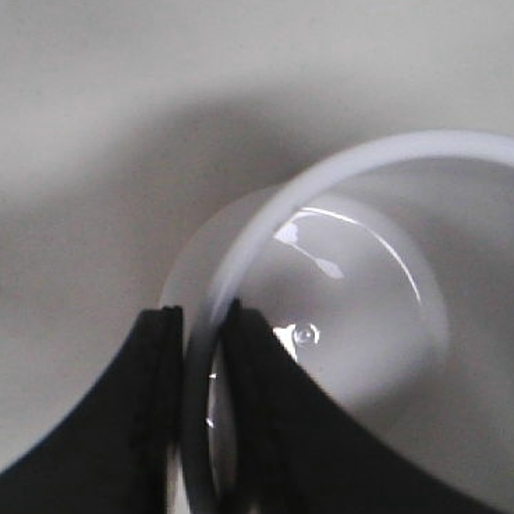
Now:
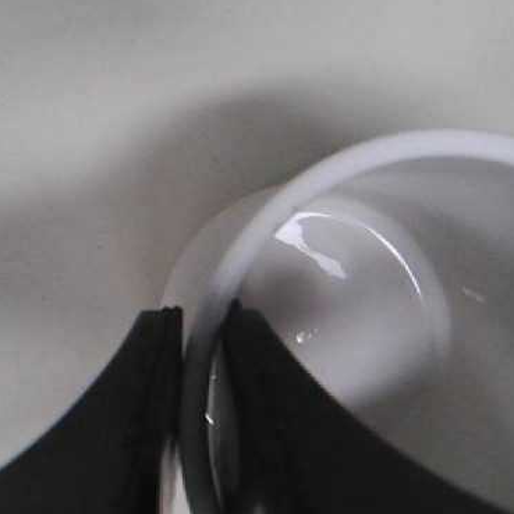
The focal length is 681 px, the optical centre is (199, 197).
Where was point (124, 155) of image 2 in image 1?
[113, 154]
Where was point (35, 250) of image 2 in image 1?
[24, 249]
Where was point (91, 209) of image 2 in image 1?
[80, 208]
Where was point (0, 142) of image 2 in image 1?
out of view
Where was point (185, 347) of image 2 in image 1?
on the gripper
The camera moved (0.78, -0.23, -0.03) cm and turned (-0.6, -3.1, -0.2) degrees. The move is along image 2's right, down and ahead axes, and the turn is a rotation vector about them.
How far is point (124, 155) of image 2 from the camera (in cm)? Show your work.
Same point in image 1: (113, 154)
Lens distortion: small
Corrected for the turn = (113, 154) rotated by (0.6, 3.1, 0.2) degrees = (150, 147)
Disparity in x = 150 - 124 = 26 px
Pixels from centre = 150 - 199 = -49 px
Depth = (focal length * move right - pixels from centre * move ahead) / disparity = (681 * 0.78 - (-49) * (-0.03)) / 26 = (531.18 - 1.47) / 26 = 529.71 / 26 = 20.4 cm
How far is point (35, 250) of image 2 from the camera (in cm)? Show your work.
Same point in image 1: (24, 249)
Lens distortion: small
Corrected for the turn = (24, 249) rotated by (0.6, 3.1, 0.2) degrees = (63, 241)
Disparity in x = 63 - 35 = 28 px
Pixels from centre = 63 - 199 = -136 px
Depth = (focal length * move right - pixels from centre * move ahead) / disparity = (681 * 0.78 - (-136) * (-0.03)) / 28 = (531.18 - 4.08) / 28 = 527.1 / 28 = 18.8 cm
